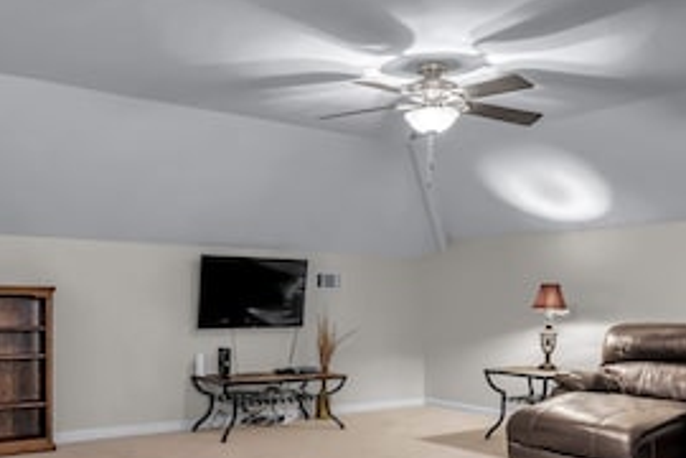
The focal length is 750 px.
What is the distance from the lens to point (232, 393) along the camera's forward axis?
634 cm

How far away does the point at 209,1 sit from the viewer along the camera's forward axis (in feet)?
11.4

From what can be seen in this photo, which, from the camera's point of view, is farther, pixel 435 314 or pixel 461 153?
pixel 435 314

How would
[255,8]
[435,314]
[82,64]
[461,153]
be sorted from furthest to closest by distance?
[435,314]
[461,153]
[82,64]
[255,8]

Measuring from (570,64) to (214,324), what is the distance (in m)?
3.76

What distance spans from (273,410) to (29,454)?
2.29 meters

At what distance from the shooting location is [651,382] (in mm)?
5542

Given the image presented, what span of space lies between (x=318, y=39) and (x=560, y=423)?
9.46 feet

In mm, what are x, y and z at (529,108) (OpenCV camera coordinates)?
(1287, -832, 5396)

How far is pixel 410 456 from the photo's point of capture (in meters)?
5.61

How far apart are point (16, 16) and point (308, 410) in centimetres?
467

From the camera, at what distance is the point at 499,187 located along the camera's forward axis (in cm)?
682

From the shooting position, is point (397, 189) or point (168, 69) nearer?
point (168, 69)

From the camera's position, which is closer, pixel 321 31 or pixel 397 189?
pixel 321 31

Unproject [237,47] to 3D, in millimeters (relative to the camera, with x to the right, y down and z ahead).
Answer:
(-576, -970, 4077)

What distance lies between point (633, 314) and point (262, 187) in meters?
3.28

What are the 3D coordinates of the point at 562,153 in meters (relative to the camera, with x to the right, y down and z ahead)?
(1.71, -0.58, 6.07)

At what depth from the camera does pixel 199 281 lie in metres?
6.64

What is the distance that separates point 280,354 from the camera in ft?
23.6

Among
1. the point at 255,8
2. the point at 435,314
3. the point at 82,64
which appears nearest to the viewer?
the point at 255,8

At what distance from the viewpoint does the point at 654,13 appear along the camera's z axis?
372 cm

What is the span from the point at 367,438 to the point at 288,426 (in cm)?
84

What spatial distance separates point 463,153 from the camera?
659cm
